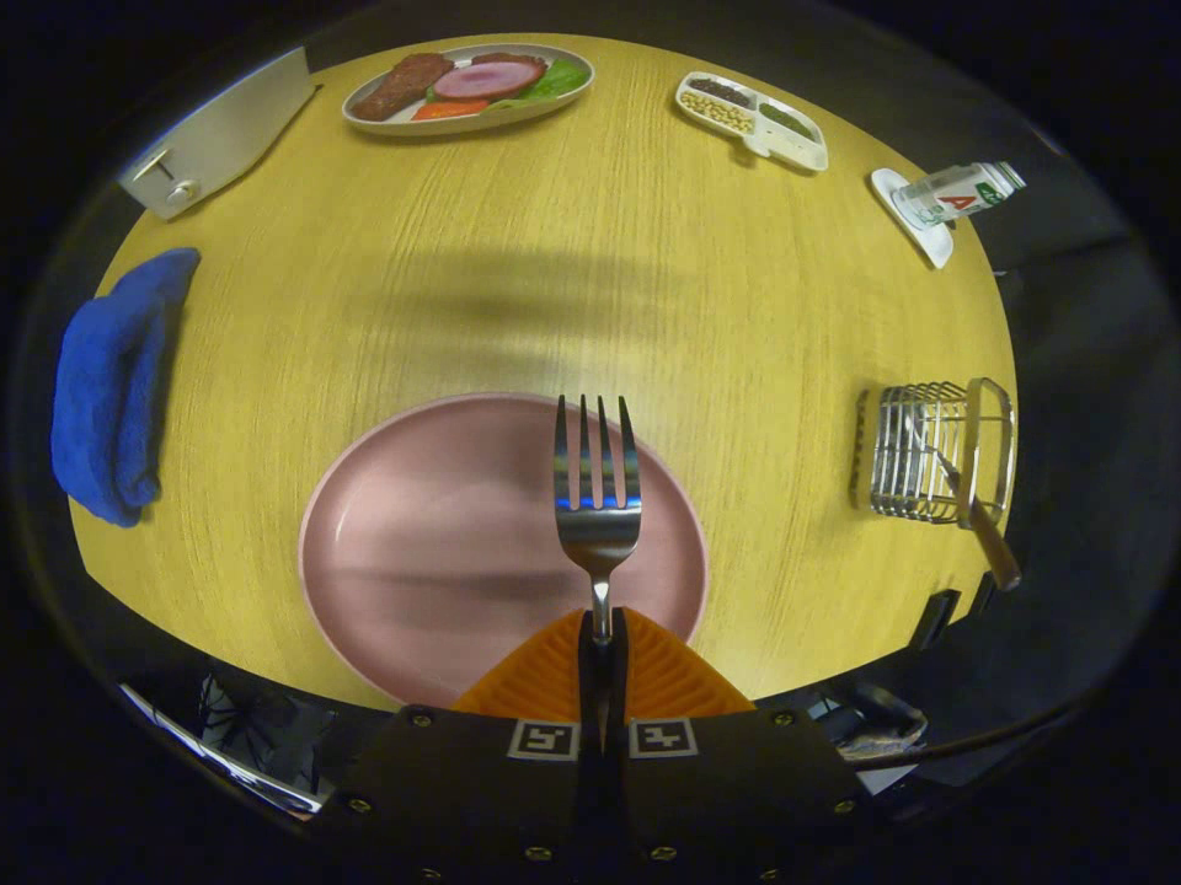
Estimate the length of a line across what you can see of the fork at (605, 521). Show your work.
Actual span ≈ 2.7 cm
Opposite edges: (556, 521), (640, 521)
Span in the image = 640 − 556 = 84 px
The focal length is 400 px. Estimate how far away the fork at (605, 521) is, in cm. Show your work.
Depth = focal length × actual span ÷ span in the image = 400 × 2.7 ÷ 84 = 12.9 cm
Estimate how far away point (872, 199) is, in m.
0.265
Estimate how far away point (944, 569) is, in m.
0.313
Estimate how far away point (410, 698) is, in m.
0.163
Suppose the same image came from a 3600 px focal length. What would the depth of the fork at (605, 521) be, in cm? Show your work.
Depth = focal length × actual span ÷ span in the image = 3600 × 2.7 ÷ 84 = 115.7 cm
